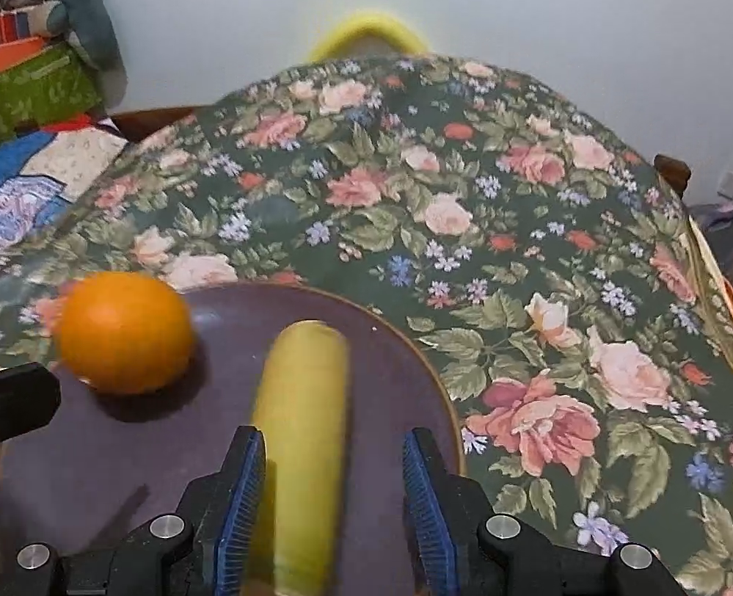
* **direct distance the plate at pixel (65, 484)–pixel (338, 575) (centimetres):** 12.0
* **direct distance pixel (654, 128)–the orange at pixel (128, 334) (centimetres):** 150.2
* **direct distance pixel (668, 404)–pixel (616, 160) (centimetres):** 29.6
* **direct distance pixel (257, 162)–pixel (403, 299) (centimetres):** 18.5
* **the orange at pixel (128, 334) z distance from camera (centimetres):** 15.8
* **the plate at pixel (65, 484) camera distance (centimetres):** 14.7
